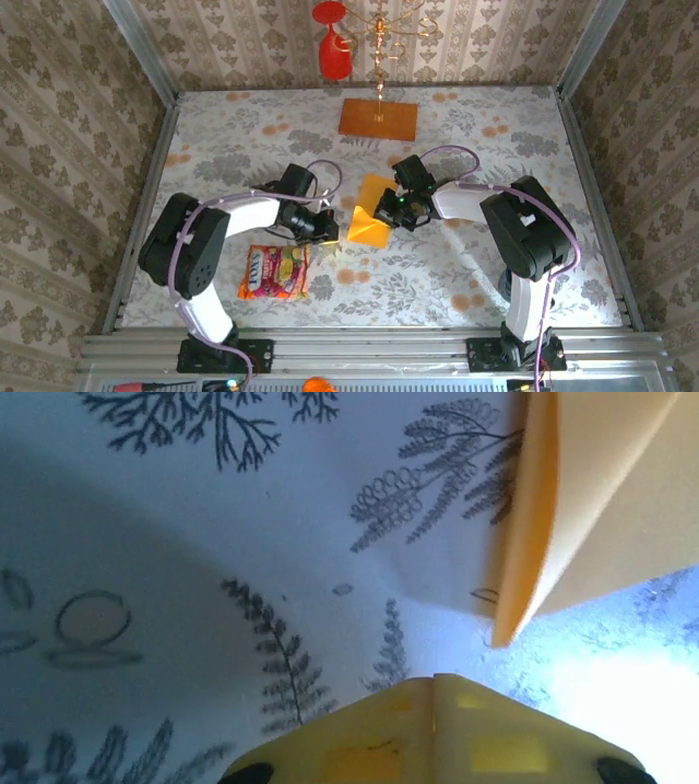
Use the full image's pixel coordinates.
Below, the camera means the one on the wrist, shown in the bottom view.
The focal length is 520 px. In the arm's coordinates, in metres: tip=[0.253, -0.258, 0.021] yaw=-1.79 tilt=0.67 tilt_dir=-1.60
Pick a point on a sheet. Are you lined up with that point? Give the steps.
Sheet: pixel (621, 447)
Going straight down, the gripper lands at: (413, 684)
Error right in the image ≈ 0.052 m
Error up in the image ≈ 0.039 m
Image right, in the arm's axes = (cos(yaw), sin(yaw)) = (cos(-1.79), sin(-1.79)) = (-0.217, -0.976)
Image up, in the arm's axes = (-sin(yaw), cos(yaw)) = (0.976, -0.217)
Move = error right × image right + error up × image up = 0.052 × (-0.217, -0.976) + 0.039 × (0.976, -0.217) = (0.027, -0.059) m
Target = tip + move = (0.253, -0.258) + (0.027, -0.059) = (0.280, -0.317) m
Distance to move = √(0.027² + (-0.059)²) = 0.065 m
Lined up (within 0.02 m)? 0.065 ≥ 0.02, so no
